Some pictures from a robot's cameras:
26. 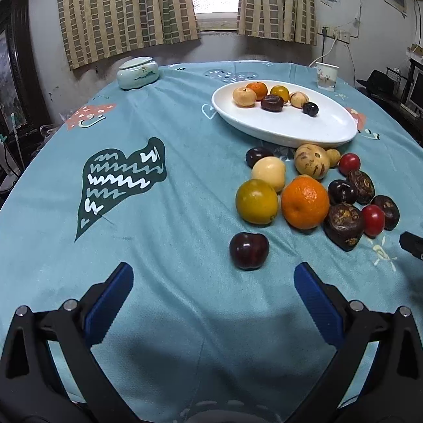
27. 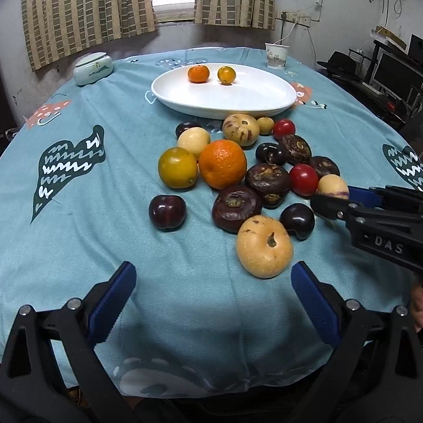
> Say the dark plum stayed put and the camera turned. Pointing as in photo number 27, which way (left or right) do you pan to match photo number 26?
left
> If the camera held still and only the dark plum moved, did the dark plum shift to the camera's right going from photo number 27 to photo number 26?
yes
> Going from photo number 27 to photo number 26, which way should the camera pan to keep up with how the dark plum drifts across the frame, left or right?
right
